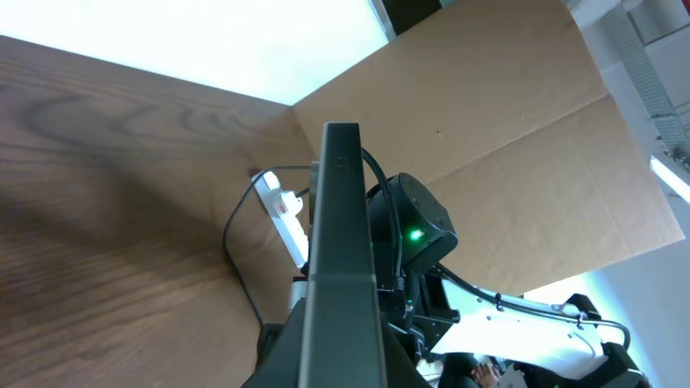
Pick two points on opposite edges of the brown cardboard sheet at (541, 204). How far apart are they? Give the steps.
Actual size ≈ 39.0 cm
Edges: (512, 143), (576, 274)
Size in pixels = sqrt((576 - 512)^2 + (274 - 143)^2) = 146 px
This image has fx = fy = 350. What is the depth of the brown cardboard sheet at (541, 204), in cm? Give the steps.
Distance from the camera = focal length * actual size / size in pixels = 350 * 39.0 / 146 = 93.5 cm
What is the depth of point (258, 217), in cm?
66.1
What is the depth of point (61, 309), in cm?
30.9
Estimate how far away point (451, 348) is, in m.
0.311
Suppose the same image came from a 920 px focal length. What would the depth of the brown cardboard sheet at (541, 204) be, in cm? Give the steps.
Distance from the camera = focal length * actual size / size in pixels = 920 * 39.0 / 146 = 245.8 cm
